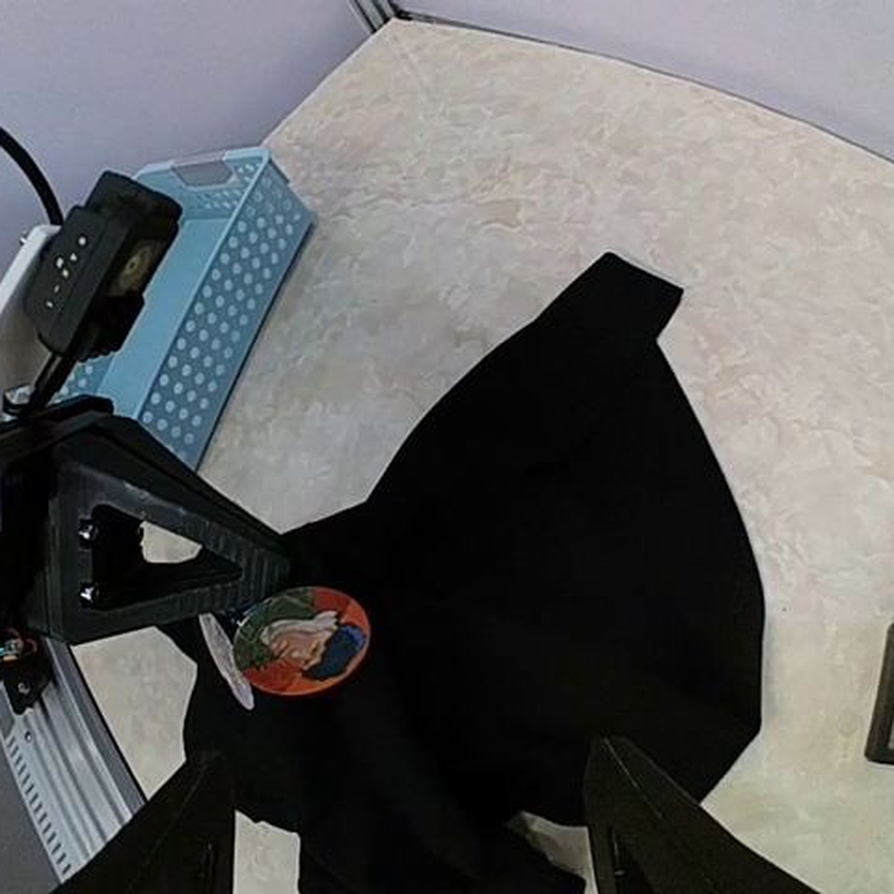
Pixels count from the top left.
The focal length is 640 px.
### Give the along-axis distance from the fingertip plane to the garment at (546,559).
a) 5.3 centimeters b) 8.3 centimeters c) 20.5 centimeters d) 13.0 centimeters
c) 20.5 centimeters

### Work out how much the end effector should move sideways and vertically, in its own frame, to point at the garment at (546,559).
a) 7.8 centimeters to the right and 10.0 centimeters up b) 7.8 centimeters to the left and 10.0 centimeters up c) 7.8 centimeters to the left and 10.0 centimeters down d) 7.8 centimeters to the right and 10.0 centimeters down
d) 7.8 centimeters to the right and 10.0 centimeters down

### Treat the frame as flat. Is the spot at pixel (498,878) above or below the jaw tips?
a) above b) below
b) below

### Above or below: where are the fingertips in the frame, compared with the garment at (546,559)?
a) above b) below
b) below

